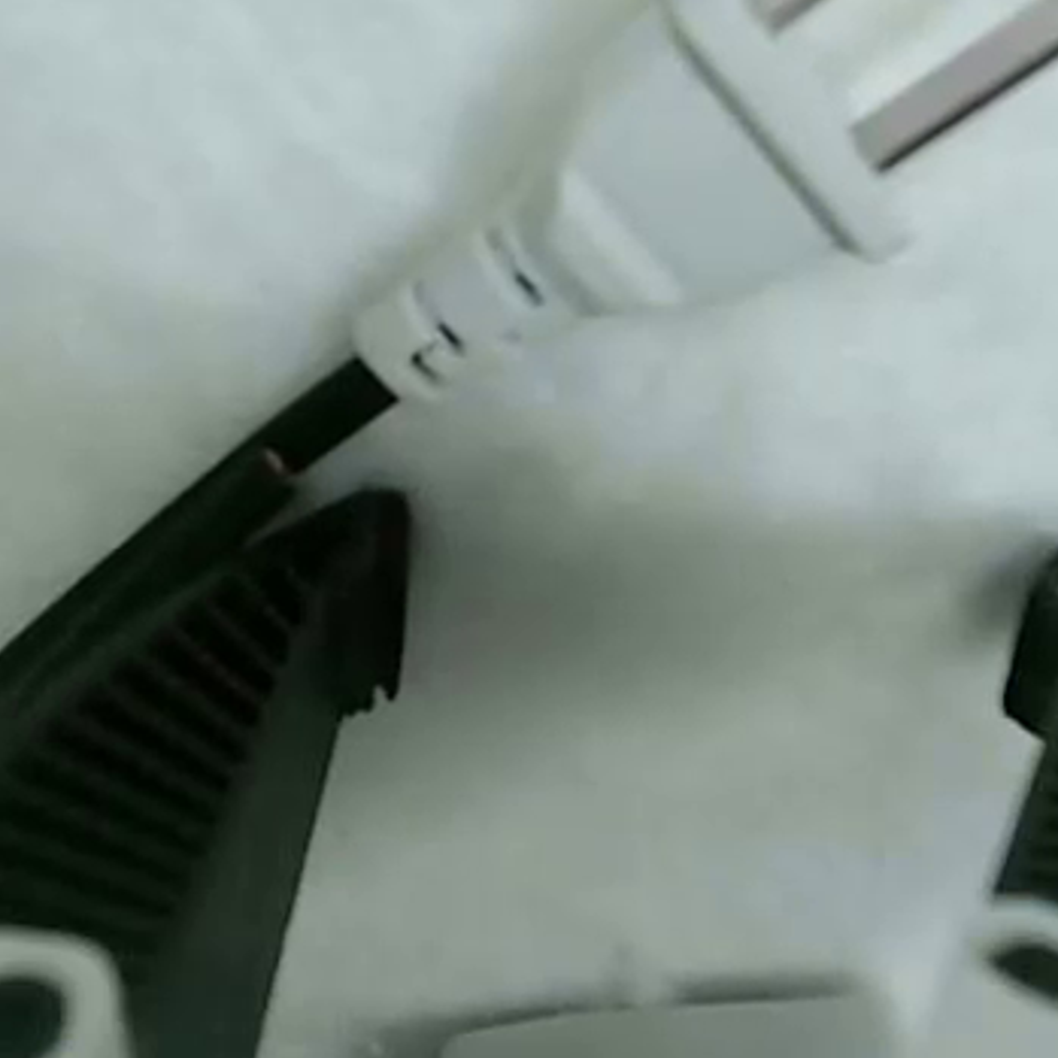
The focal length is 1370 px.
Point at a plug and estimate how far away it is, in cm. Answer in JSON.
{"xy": [723, 165], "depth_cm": 8.9}
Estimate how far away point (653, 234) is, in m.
0.093
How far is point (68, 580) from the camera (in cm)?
12.2
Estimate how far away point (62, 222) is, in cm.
10.5
